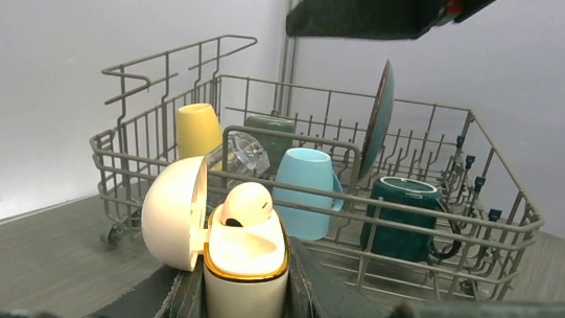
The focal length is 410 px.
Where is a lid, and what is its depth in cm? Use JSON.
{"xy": [173, 206], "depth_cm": 9.6}
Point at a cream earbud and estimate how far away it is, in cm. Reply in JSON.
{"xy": [248, 206], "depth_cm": 12.3}
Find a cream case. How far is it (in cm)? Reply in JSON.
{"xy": [243, 244], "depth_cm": 11.2}
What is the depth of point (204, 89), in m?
0.817
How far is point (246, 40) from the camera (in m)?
0.883
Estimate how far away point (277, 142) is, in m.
0.686
